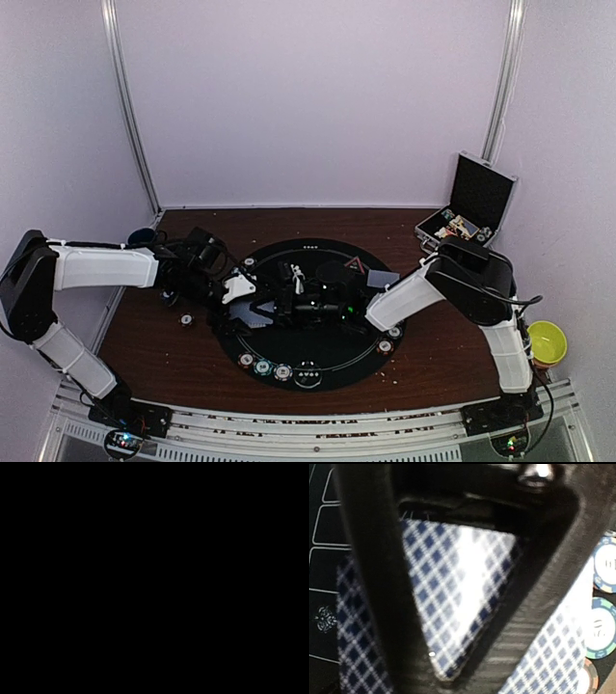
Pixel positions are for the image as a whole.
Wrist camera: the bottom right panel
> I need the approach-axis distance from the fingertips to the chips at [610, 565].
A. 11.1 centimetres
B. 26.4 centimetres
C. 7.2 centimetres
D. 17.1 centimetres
C
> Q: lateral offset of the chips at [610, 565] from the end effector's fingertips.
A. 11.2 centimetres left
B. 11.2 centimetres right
B
